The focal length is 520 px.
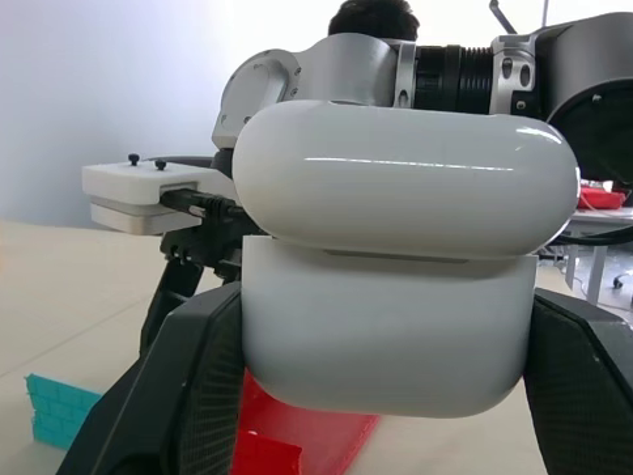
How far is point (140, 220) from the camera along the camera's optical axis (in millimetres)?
221

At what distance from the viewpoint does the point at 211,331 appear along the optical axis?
76mm

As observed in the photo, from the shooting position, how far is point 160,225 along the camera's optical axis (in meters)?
0.228

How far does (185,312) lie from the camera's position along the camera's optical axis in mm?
82

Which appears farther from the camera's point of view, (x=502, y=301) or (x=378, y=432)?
(x=378, y=432)

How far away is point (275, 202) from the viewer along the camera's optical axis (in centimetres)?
7.8

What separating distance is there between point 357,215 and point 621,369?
4.1 cm

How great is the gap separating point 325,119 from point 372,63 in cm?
18.8

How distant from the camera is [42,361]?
1.305 feet

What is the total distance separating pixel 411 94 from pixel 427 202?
19.5cm

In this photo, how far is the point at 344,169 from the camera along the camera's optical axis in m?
0.075

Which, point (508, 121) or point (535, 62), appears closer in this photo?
point (508, 121)

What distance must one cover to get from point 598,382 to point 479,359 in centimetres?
2.0

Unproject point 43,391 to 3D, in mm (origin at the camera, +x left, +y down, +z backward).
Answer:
(144, 82, -275)

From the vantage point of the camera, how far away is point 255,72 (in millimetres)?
254

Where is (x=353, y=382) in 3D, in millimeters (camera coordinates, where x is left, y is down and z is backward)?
(-6, 24, -85)

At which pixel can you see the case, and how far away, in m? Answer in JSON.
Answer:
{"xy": [387, 344], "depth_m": 0.083}
